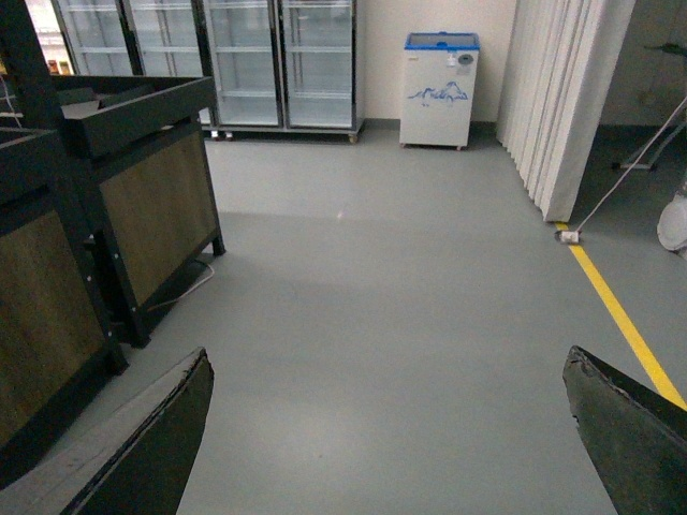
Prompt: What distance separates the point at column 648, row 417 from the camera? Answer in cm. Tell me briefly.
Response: The depth is 7.5 cm.

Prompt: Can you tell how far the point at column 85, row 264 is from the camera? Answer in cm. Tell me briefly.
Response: Around 113.4 cm.

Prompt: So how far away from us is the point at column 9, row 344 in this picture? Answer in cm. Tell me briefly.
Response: About 93.2 cm from the camera.

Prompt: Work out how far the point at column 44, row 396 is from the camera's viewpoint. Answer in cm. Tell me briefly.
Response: Estimated at 102.9 cm.

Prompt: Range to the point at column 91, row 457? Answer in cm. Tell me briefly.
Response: Estimated at 6.4 cm.

